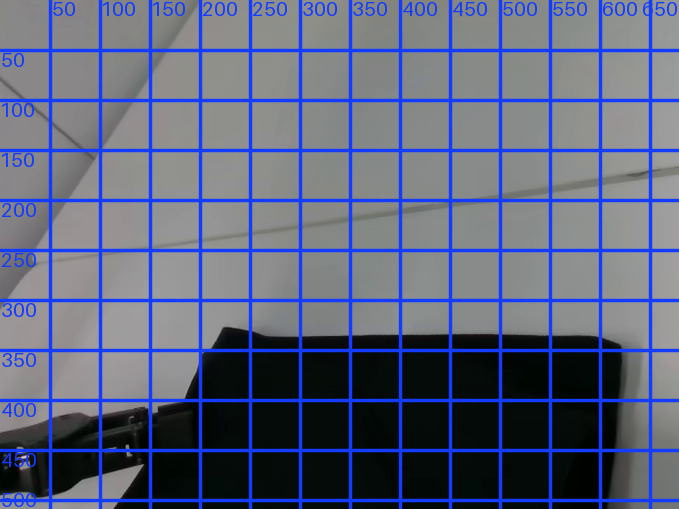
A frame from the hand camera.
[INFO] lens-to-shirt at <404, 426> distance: 32.6cm
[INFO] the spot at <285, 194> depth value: 53.5cm
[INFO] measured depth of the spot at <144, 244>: 63.0cm
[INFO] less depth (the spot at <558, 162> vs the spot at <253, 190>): The spot at <558, 162>
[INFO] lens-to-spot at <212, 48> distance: 86.2cm
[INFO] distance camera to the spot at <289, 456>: 35.8cm
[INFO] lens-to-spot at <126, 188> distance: 74.5cm
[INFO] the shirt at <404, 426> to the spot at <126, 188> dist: 52.6cm
